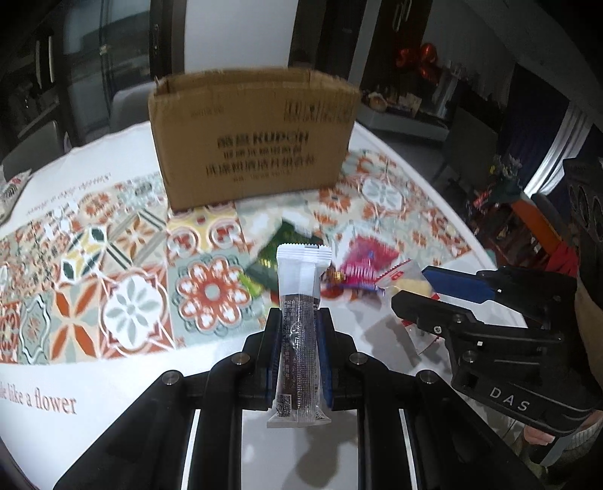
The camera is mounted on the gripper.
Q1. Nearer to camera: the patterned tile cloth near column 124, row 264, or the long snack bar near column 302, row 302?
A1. The long snack bar

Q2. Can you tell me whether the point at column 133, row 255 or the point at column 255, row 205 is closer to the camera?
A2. The point at column 133, row 255

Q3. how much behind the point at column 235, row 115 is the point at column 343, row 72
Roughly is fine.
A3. 192 centimetres

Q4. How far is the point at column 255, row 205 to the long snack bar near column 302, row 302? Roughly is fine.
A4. 20 centimetres

